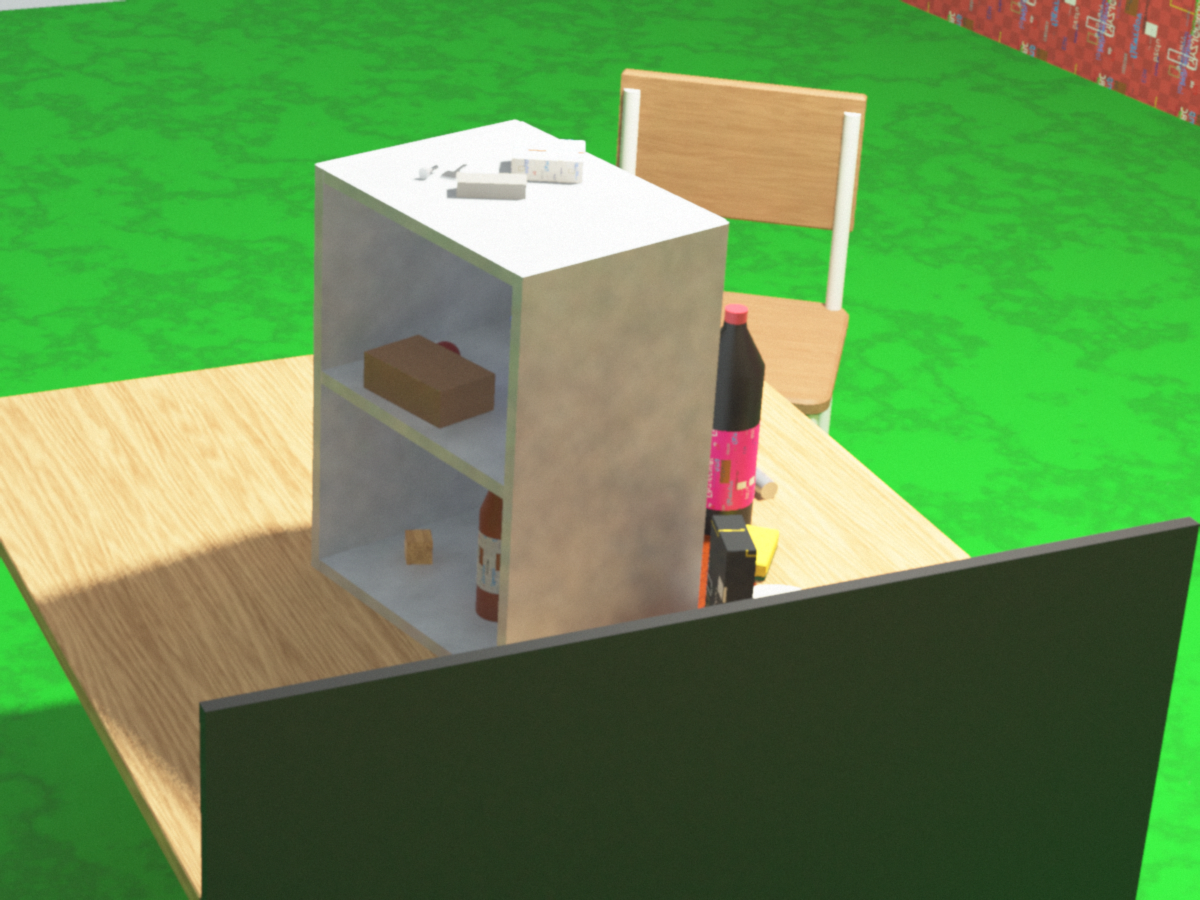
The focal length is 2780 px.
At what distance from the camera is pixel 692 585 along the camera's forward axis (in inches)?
134.24

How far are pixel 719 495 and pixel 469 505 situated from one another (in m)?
0.33

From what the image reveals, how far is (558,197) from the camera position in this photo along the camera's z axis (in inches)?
127.93

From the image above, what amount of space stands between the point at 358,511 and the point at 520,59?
4069 mm

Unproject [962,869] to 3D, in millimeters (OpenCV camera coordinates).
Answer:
(429, 497, 3287)

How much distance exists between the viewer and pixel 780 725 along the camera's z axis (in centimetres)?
306.4

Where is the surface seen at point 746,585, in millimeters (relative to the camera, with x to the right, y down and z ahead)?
(174, 161, 3288)

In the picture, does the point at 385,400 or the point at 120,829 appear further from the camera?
the point at 120,829

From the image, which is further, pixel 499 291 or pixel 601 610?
pixel 499 291

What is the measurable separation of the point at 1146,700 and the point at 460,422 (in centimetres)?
88.0

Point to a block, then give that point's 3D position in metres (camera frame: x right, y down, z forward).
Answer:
(418, 547), at (-0.230, 0.123, 3.515)

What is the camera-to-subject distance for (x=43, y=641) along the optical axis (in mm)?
4605

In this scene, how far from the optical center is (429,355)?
10.983ft

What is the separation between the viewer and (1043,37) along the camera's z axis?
7662 mm

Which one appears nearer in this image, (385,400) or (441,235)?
(441,235)

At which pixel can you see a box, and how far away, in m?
(429, 381), 3.282 m

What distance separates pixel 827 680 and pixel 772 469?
0.83 meters

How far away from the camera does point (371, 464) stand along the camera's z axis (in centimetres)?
352.0

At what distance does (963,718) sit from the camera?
3.18m
